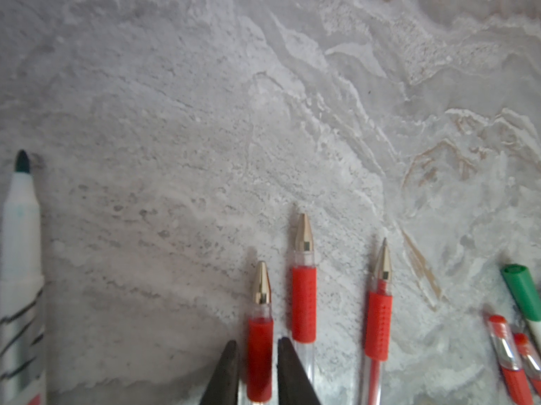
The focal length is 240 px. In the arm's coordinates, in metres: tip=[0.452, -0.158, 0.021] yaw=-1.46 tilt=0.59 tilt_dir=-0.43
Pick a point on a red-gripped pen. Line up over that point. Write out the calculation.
Red-gripped pen: pixel (259, 364)
Where the gripper would land: (255, 353)
Gap right in the picture ~ 0.002 m
Gap up in the picture ~ -0.004 m
Picture right, in the arm's axes = (cos(yaw), sin(yaw)) = (cos(-1.46), sin(-1.46)) = (0.111, -0.994)
Picture up, in the arm's axes = (-sin(yaw), cos(yaw)) = (0.994, 0.111)
Move = gap right * picture right + gap up * picture up = 0.002 * (0.111, -0.994) + (-0.004) * (0.994, 0.111) = (-0.004, -0.002) m
New position = tip + move = (0.452, -0.158) + (-0.004, -0.002) = (0.448, -0.160) m
Distance to move = sqrt((-0.004)**2 + (-0.002)**2) = 0.004 m
Already lined up (within 0.02 m)? 0.004 < 0.02, so yes
